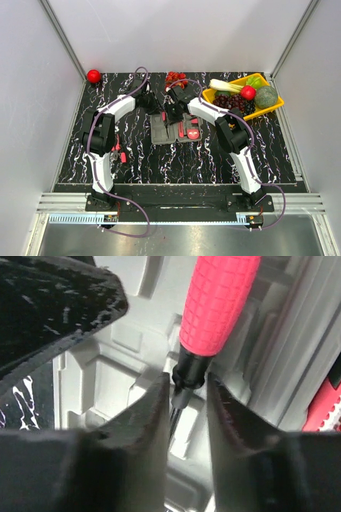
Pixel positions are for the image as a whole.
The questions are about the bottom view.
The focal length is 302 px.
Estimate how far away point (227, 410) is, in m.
0.09
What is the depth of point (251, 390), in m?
0.14
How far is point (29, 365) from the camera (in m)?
0.07
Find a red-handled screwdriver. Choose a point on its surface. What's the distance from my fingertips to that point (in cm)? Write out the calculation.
Where the fingertips would meet: at (190, 381), depth ≈ 14.9 cm
Red-handled screwdriver: at (222, 285), depth ≈ 10.7 cm
Forward = object depth − fingertip depth = 10.7 − 14.9 = -4.2 cm
Right of the fingertips ≈ 1.2 cm
Down from the fingertips ≈ -3.9 cm
Distance = √(forward² + right² + down²) = √((-4.2)² + 1.2² + (-3.9)²) = 5.9 cm
